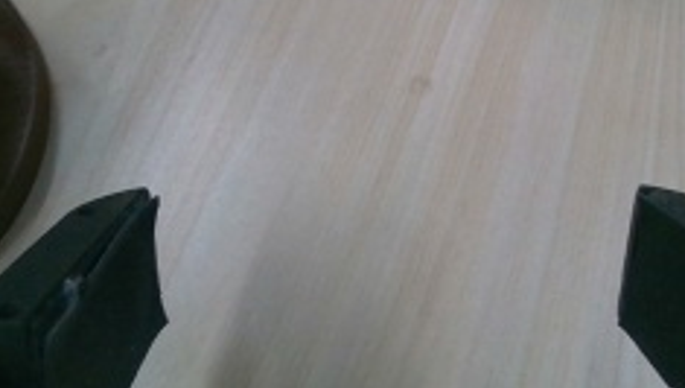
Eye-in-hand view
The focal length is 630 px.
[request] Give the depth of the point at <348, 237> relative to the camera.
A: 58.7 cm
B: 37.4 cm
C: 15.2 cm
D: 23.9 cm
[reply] C
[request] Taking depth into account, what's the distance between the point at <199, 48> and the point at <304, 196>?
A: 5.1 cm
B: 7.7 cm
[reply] A
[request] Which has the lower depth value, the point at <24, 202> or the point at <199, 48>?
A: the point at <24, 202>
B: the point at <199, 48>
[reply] A
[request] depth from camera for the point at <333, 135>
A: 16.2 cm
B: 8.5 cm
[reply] A
